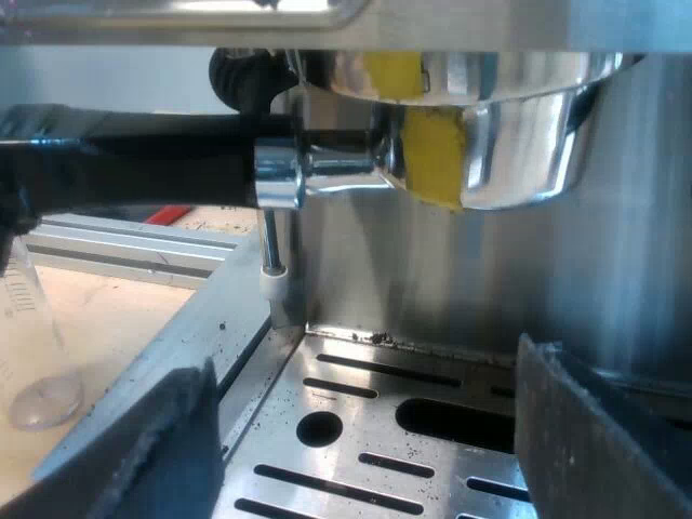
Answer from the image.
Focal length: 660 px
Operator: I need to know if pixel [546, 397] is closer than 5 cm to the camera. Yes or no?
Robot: no
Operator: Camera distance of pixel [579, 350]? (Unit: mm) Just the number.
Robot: 280
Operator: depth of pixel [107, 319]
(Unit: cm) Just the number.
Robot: 43.1
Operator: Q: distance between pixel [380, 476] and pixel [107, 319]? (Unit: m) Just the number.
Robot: 0.255
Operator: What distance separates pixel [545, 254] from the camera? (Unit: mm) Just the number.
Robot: 262
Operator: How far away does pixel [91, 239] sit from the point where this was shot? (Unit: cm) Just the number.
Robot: 47.6
